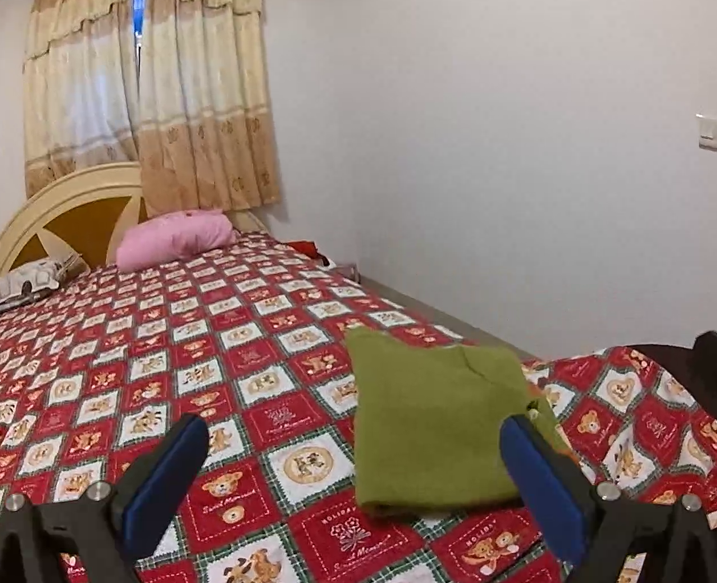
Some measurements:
Does the gap between the lens and the point at (x=127, y=208) exceed 2.1 m? Return a boolean.
False

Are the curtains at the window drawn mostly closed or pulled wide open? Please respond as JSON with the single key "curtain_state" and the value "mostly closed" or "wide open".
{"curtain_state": "mostly closed"}

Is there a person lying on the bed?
No, there is nobody on the bed.

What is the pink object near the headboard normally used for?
It is a pillow, which is normally used to support the head while a person rests or sleeps.

By what amount is the cream headboard @ (x=71, y=214) deeper than the point at (x=268, y=320) in meters? Number only.
0.64

Let me know the depth of the red teddy-bear bedspread @ (x=133, y=385). (Unit: meters) Number only.
0.45

At what distance from the camera does the pink pillow @ (x=173, y=239) appear in meters? Number only.
1.21

